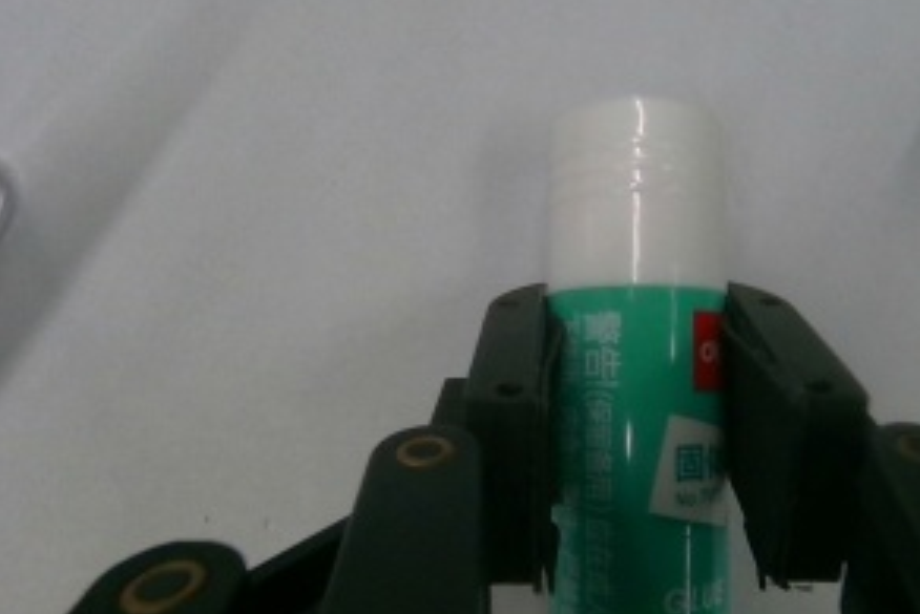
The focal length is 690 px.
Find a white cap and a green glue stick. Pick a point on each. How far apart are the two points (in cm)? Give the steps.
White cap: at (638, 152), depth ≈ 8.0 cm
Green glue stick: at (638, 281), depth ≈ 7.8 cm
Offset in the image plane ≈ 1.5 cm
Depth offset = 8.0 - 7.8 = 0.2 cm
Distance = √(offset in the image plane² + depth offset²) = √(1.5² + 0.2²) = 1.5 cm
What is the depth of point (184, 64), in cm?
11.8
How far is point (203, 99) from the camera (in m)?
0.117
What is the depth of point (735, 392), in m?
0.080
